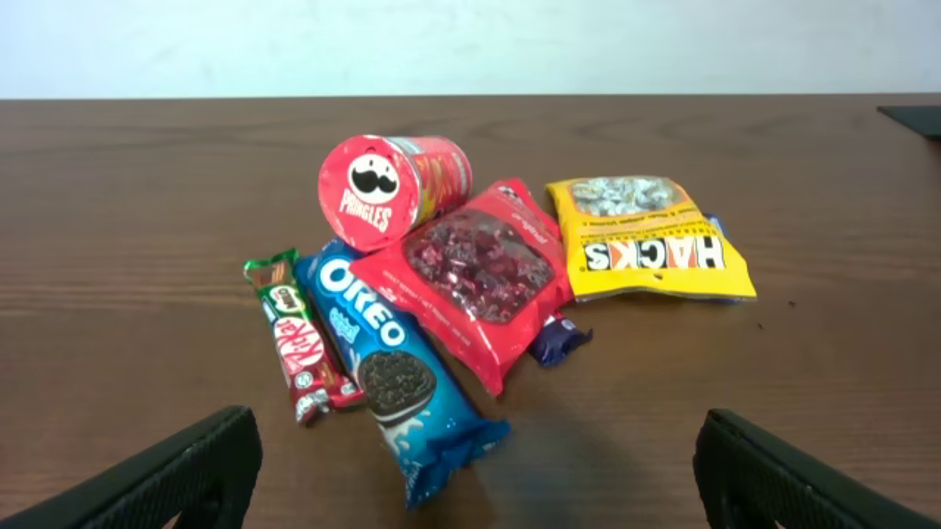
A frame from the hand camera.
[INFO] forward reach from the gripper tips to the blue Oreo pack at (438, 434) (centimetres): 8.6
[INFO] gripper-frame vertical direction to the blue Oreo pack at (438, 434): down
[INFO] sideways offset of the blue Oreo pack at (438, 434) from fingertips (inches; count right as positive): -0.6
